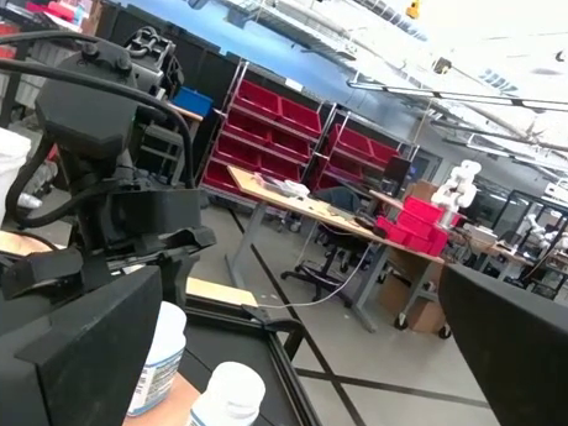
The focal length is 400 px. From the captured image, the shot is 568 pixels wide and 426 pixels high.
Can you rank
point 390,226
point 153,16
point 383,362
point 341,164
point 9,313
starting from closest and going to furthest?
point 9,313 < point 383,362 < point 390,226 < point 153,16 < point 341,164

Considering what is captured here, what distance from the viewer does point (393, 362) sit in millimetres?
2887

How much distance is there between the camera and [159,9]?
4.67 m

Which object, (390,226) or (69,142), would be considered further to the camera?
(390,226)

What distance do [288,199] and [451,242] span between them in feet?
5.57

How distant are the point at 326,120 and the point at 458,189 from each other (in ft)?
6.99

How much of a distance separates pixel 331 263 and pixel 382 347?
1005mm

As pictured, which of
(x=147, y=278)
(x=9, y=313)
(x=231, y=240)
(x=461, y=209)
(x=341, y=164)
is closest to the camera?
(x=147, y=278)

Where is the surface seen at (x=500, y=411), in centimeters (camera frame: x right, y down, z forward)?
(4.6, 4.2, 8.7)

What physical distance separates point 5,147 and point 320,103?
3700 millimetres

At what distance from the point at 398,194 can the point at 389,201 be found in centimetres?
88.7

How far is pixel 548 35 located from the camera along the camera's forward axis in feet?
15.06

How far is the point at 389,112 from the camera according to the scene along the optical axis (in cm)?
547.7

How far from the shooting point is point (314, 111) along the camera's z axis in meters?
4.91

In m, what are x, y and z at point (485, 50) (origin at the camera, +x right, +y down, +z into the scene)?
(2.509, -2.035, 5.080)

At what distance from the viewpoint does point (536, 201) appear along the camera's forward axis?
4989 mm

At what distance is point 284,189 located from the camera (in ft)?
9.74

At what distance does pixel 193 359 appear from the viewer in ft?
1.25

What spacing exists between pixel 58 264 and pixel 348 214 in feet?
10.46

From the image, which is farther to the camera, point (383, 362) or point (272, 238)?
point (272, 238)

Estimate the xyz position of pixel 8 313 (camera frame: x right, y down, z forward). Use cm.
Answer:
(-40.7, 14.8, 56.0)

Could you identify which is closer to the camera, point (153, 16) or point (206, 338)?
point (206, 338)

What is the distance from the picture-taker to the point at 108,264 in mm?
293
